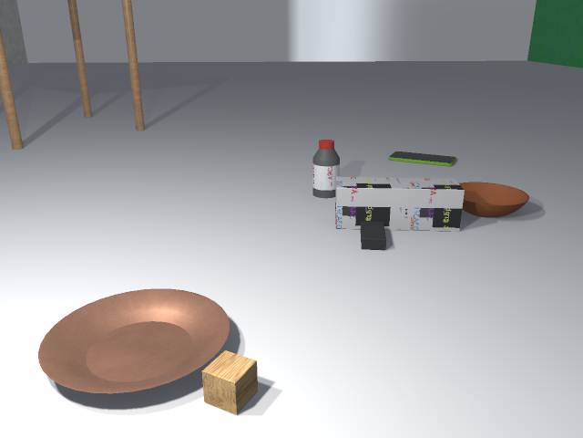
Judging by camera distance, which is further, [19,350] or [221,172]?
[221,172]

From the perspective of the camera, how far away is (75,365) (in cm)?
48.7

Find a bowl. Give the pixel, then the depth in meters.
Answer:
[492,197], 0.951 meters

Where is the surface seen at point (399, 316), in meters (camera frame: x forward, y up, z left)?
(0.585, -0.112, -0.125)

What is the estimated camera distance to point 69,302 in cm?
61.7

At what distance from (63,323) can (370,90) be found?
2397mm

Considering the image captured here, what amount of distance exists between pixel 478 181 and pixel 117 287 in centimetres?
79.1

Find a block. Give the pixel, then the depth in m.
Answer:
(230, 381), 0.426 m

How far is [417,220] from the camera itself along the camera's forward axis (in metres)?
0.825

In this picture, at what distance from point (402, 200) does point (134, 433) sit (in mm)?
543

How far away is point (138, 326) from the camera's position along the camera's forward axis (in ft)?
1.836

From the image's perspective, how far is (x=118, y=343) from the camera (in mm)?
529

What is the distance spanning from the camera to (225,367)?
0.442 meters

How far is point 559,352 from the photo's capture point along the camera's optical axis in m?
0.518

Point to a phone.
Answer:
(423, 158)

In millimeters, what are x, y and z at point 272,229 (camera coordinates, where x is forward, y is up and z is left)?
(839, -17, 31)

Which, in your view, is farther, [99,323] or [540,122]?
[540,122]

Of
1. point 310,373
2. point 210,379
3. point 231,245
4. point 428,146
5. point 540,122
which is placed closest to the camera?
point 210,379

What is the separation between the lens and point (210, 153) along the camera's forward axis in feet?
4.426

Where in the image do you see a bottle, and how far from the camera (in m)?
(325, 170), 0.972 m

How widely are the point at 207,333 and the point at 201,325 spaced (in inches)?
0.76
